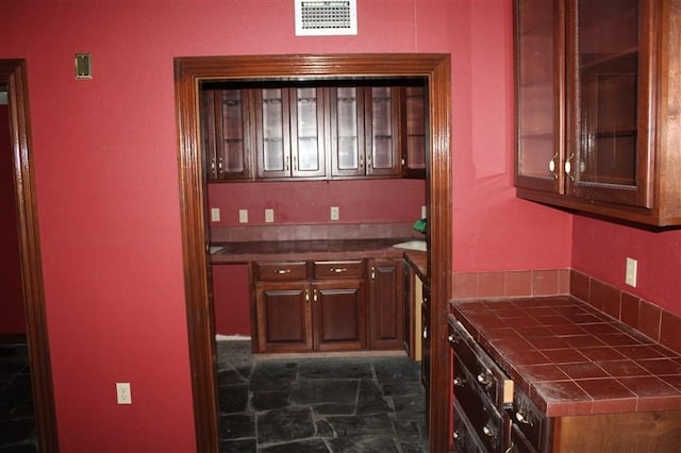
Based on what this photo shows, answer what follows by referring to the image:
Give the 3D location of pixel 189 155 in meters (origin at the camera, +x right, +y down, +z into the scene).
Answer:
(-0.71, -0.34, 2.56)

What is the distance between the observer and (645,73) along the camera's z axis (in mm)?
1523

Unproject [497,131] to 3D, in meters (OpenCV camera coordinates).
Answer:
(0.75, -0.46, 2.59)

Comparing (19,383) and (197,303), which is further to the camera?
(19,383)

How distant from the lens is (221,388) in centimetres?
396

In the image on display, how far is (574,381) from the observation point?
5.68 feet

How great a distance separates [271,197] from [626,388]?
3.60 metres

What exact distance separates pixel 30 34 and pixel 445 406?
269cm

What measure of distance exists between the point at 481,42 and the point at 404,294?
222 cm

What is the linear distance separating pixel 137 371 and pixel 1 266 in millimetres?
3119

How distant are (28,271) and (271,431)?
1.66 meters

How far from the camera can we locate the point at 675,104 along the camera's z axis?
150 cm

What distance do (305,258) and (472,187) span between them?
6.25ft

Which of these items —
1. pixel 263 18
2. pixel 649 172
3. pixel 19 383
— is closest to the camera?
pixel 649 172

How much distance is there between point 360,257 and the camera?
14.0ft

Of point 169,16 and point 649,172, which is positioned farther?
point 169,16

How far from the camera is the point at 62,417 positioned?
2.73 metres

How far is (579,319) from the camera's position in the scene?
2350 mm

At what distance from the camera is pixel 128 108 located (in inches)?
101

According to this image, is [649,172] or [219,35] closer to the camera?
[649,172]

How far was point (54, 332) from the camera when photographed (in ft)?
8.80

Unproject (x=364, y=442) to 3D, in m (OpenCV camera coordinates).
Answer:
(0.14, 1.26, 3.14)

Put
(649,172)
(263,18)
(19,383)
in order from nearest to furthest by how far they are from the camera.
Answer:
(649,172) < (263,18) < (19,383)
